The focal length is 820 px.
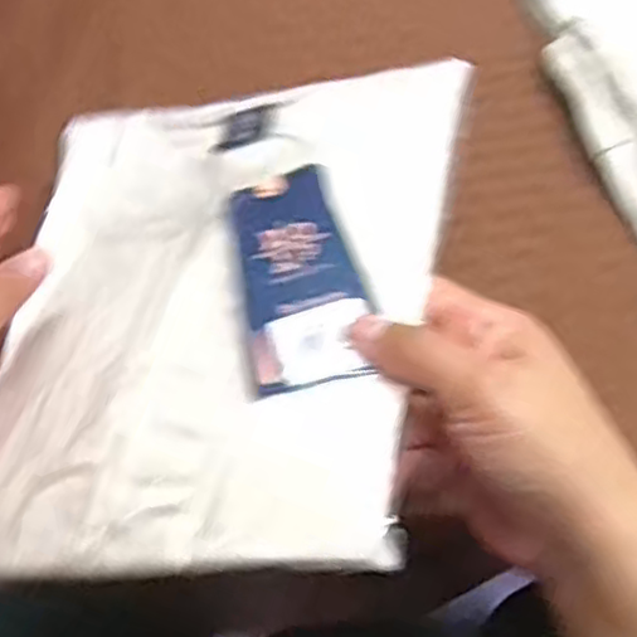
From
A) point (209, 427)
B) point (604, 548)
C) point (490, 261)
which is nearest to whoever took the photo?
point (604, 548)

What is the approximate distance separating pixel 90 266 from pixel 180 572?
177 mm

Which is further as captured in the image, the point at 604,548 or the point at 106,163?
the point at 106,163

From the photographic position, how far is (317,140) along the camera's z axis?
0.379 metres

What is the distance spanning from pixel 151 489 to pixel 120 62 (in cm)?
29.7

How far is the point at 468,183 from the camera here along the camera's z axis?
459 millimetres

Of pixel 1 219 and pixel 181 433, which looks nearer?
pixel 181 433

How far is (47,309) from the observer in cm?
39.1

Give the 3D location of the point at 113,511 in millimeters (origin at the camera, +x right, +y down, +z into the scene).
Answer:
(-73, 69, 290)

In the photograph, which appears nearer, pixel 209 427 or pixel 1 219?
pixel 209 427

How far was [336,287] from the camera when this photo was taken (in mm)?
316

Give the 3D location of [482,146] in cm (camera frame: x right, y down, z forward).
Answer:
(9.3, -9.7, 47.1)

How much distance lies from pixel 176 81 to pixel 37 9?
95 mm

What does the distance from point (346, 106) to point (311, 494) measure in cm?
20.5

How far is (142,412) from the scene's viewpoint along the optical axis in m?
0.309

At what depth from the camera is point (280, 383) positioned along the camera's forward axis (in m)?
0.289

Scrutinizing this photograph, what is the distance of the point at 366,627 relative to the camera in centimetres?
40.8

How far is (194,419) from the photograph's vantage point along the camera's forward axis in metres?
0.296

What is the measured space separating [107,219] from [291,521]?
21.8cm

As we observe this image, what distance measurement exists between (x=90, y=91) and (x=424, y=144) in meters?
0.223

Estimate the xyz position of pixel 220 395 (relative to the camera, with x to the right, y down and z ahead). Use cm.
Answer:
(-3.5, 2.8, 29.6)

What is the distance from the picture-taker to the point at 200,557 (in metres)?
0.268

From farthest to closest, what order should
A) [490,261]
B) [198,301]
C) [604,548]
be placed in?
[490,261]
[198,301]
[604,548]
